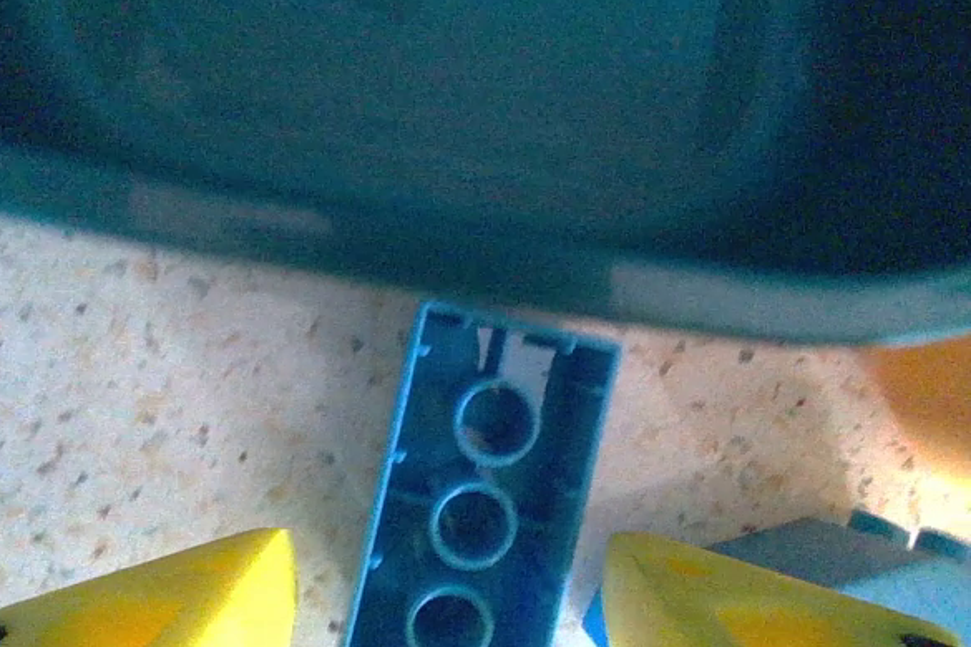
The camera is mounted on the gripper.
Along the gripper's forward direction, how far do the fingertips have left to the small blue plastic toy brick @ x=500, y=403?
Estimated 2.1 centimeters.
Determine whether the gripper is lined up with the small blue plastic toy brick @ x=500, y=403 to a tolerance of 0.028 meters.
Yes
